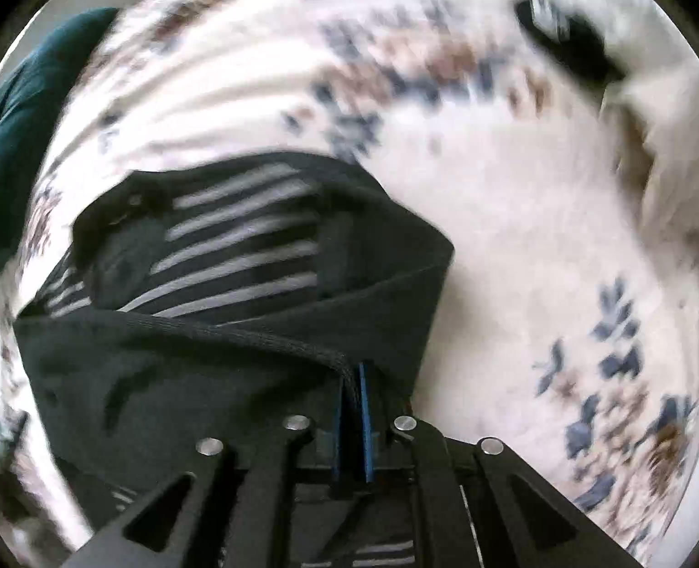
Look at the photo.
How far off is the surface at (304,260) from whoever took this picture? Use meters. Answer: Looks like 0.181 m.
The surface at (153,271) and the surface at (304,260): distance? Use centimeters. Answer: They're about 14.2 cm apart.
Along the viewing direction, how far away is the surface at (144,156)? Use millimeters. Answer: About 219 mm.
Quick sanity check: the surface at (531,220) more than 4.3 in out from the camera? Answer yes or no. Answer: yes
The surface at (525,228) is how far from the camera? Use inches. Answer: It's roughly 6.7 in from the lens.
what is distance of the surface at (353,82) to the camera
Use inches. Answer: Around 7.7 in.
